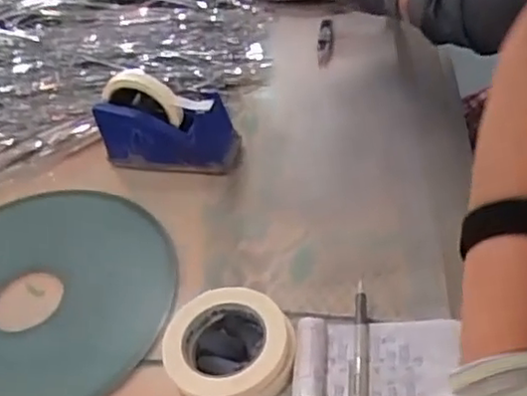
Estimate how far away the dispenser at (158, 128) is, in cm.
79.3
